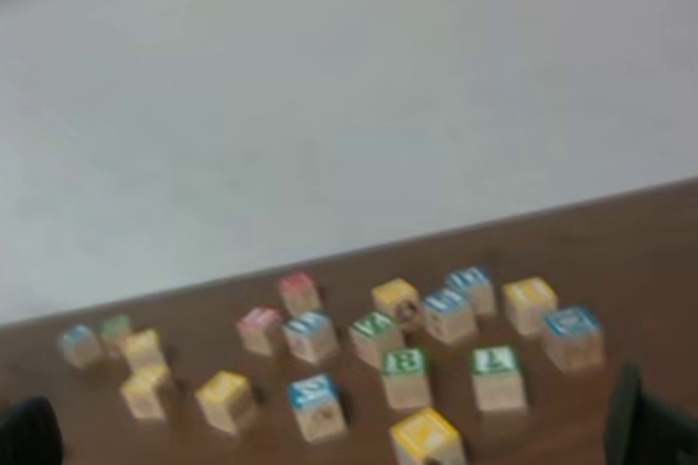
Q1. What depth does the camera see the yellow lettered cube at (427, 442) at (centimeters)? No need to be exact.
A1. 31 cm

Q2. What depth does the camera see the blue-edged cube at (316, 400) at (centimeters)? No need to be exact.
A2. 37 cm

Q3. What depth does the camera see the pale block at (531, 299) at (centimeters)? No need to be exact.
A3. 41 cm

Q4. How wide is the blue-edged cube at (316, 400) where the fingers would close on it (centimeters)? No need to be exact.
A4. 3 cm

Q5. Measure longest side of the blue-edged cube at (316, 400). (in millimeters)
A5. 43 mm

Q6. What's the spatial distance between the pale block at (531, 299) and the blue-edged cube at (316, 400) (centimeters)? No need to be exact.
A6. 18 cm

